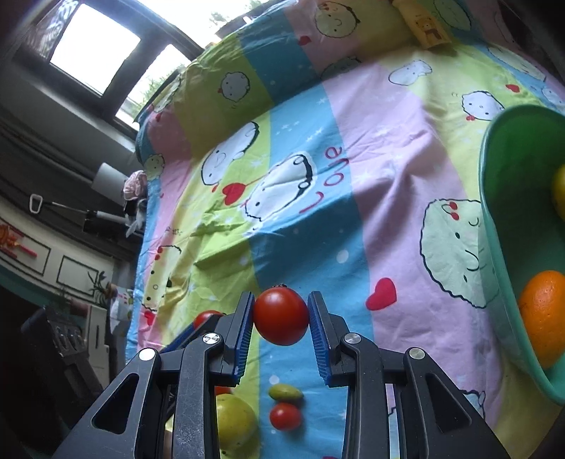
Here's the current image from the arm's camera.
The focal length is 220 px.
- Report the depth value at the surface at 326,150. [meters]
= 0.247
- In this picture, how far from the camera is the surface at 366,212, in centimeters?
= 17.5
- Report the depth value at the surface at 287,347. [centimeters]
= 18.9
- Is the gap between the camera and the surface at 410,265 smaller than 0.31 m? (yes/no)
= yes
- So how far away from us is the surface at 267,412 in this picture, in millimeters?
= 166
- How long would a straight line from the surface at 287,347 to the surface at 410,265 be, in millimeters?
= 132
